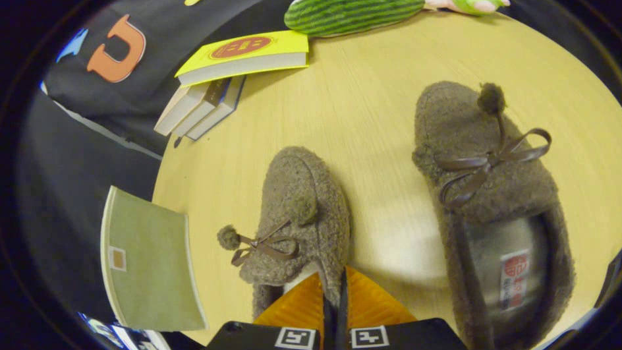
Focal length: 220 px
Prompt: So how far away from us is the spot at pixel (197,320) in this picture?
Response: About 24.5 cm.

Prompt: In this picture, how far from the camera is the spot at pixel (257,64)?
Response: About 35.0 cm.

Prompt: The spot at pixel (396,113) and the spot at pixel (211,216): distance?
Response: About 33.5 cm.

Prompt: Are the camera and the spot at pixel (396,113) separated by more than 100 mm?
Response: Yes.

